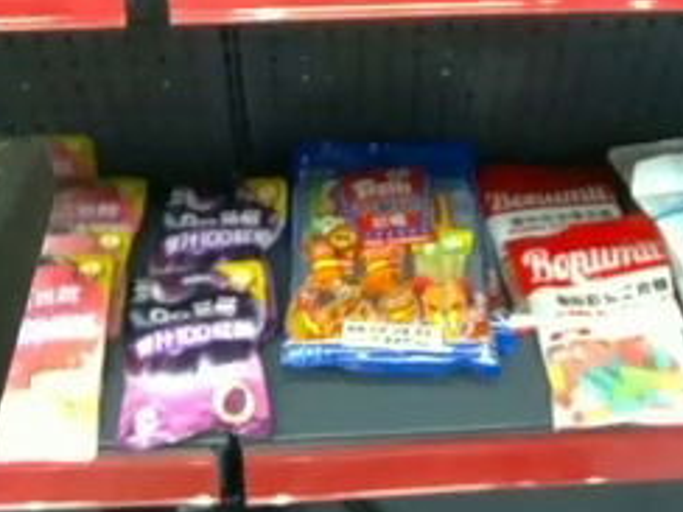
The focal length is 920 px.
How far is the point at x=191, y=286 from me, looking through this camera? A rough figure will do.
Maybe 742 millimetres.

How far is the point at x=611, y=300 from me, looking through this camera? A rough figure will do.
Maybe 702 millimetres.

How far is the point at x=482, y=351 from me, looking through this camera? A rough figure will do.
Maybe 682 millimetres.

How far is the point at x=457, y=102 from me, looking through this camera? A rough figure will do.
Maybe 809 millimetres.

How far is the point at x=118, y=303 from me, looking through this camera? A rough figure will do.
Maybe 734 millimetres.

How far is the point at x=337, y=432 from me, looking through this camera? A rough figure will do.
Maybe 666 millimetres.

